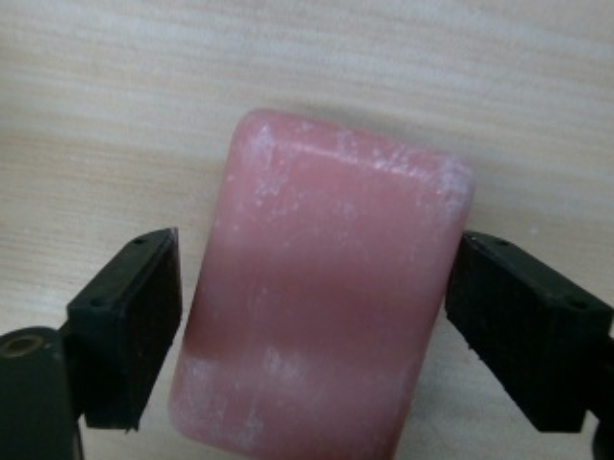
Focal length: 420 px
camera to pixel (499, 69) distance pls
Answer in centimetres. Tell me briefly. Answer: Along the camera's viewing axis, pixel (499, 69) is 11.2 cm out.
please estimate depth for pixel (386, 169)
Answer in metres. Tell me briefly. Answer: Pixel (386, 169) is at a depth of 0.080 m.
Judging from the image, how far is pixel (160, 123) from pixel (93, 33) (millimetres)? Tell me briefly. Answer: The distance from pixel (160, 123) to pixel (93, 33) is 32 mm.
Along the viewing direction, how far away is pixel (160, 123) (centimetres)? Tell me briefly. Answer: Looking through the camera, pixel (160, 123) is about 11.5 cm away.
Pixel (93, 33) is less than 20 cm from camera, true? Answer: yes
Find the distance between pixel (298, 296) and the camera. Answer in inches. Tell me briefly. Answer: From the lens, pixel (298, 296) is about 3.1 in away.
